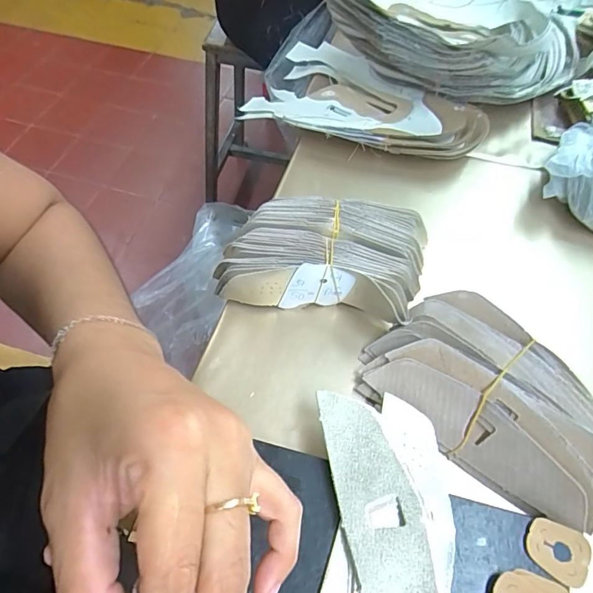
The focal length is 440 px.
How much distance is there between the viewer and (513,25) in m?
0.543

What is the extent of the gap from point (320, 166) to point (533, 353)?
299mm

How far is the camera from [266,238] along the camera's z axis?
0.390 metres

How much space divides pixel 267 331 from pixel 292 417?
0.257ft

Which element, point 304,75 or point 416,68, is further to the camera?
point 304,75

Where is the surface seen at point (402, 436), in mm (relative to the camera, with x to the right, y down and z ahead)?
(76, 100, 317)

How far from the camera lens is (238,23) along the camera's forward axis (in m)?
0.966

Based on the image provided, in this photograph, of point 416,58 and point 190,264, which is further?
point 190,264

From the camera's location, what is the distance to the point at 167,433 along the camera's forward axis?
5.56 inches

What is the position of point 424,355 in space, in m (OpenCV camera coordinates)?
(0.099, 0.045, 0.342)

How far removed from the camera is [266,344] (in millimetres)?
386

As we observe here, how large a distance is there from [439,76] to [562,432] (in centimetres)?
41.3

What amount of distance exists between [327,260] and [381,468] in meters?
0.164

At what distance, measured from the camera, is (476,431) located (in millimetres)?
322

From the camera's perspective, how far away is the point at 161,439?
140 millimetres

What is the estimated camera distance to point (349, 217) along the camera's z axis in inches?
15.74

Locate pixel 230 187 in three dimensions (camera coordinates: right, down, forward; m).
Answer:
(-0.226, -0.376, 1.525)

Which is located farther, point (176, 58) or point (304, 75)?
point (176, 58)

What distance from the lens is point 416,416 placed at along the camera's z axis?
0.329 m

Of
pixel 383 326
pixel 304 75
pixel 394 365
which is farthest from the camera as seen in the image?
pixel 304 75

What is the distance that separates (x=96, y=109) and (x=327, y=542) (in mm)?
1842

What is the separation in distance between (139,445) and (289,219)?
0.948 feet

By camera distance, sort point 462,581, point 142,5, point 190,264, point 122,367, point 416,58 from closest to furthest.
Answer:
point 122,367 < point 462,581 < point 416,58 < point 190,264 < point 142,5
